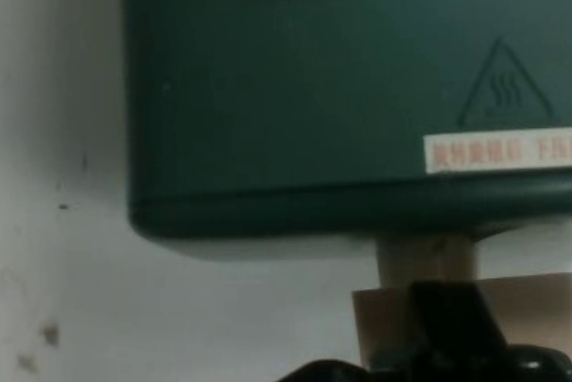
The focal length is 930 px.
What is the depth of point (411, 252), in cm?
17.9
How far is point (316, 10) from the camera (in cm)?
15.8
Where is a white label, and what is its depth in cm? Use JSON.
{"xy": [520, 150], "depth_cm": 15.5}
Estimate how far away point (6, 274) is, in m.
0.316
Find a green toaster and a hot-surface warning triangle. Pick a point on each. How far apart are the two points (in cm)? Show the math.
Green toaster: pixel (415, 127), depth ≈ 15.5 cm
Hot-surface warning triangle: pixel (506, 84), depth ≈ 15.6 cm
Offset in the image plane ≈ 1.7 cm
Depth offset = 15.6 - 15.5 = 0.1 cm
Distance = sqrt(offset in the image plane^2 + depth offset^2) = sqrt(1.7^2 + 0.1^2) = 1.7 cm
